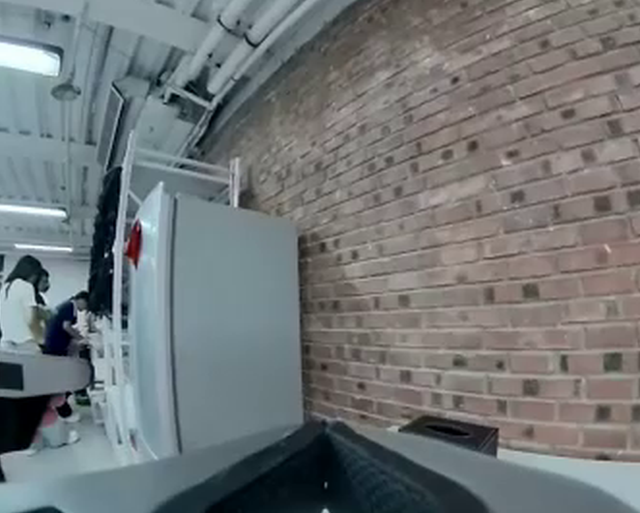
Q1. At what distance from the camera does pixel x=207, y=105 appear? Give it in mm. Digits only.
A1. 1803

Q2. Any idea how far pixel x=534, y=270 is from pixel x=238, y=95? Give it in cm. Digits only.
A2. 210.6

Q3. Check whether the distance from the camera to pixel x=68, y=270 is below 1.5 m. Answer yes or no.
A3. no

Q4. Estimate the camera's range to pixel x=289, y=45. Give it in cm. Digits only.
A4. 152.7

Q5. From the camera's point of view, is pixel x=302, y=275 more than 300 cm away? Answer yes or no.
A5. no

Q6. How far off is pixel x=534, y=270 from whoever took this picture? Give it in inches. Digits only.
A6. 24.0

